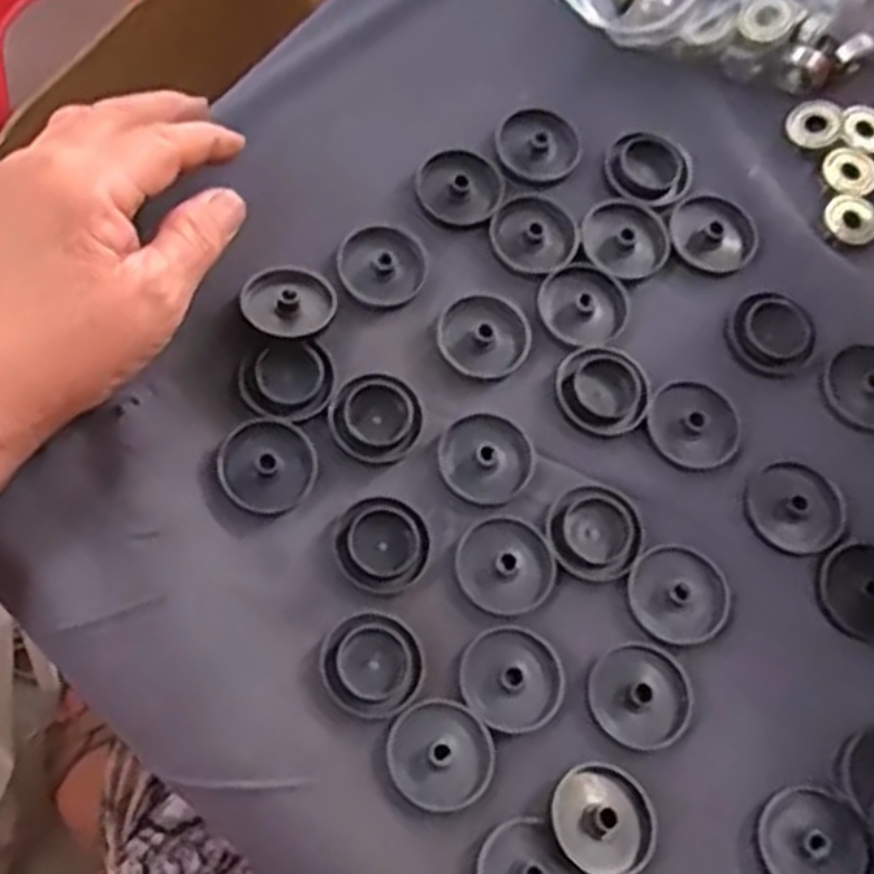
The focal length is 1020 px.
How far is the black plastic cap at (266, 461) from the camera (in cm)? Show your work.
Opposite edges: (215, 466), (317, 466)
Physical size ≈ 3.5 cm
Size in pixels = 317 - 215 = 102 px
Distance = focal length · physical size / size in pixels = 1020 · 3.5 / 102 = 35.0 cm
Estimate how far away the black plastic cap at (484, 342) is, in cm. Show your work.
Opposite edges: (435, 337), (531, 337)
Physical size ≈ 3.5 cm
Size in pixels = 531 - 435 = 96 px
Distance = focal length · physical size / size in pixels = 1020 · 3.5 / 96 = 37.2 cm
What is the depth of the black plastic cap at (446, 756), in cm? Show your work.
Opposite edges: (438, 698), (438, 813)
Physical size ≈ 3.6 cm
Size in pixels = 813 - 698 = 115 px
Distance = focal length · physical size / size in pixels = 1020 · 3.6 / 115 = 31.9 cm
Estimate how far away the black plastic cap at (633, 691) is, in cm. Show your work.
Opposite edges: (639, 644), (639, 751)
Physical size ≈ 3.5 cm
Size in pixels = 751 - 644 = 107 px
Distance = focal length · physical size / size in pixels = 1020 · 3.5 / 107 = 33.4 cm
